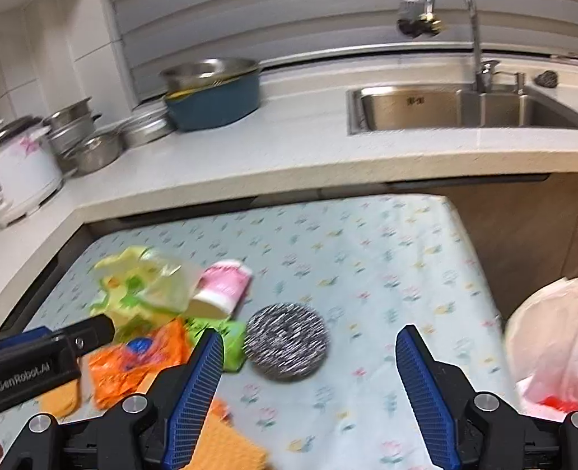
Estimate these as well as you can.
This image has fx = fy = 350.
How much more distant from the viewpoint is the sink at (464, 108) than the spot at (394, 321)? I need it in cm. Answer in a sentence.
In this image, the sink at (464, 108) is behind the spot at (394, 321) by roughly 52.8 cm.
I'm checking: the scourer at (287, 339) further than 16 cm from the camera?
Yes.
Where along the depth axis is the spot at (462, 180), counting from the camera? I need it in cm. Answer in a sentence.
Measured from the camera, the spot at (462, 180) is 49.9 cm away.
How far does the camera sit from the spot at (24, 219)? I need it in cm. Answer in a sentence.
The range from the camera to the spot at (24, 219) is 69.0 cm.
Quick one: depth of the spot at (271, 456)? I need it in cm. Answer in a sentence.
The estimated depth of the spot at (271, 456) from the camera is 23.7 cm.
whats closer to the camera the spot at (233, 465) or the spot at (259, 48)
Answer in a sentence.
Comparing the spot at (233, 465) and the spot at (259, 48), the smaller distance from the camera belongs to the spot at (233, 465).
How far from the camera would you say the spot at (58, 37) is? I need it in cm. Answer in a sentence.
As far as I can tell, the spot at (58, 37) is 91.2 cm from the camera.
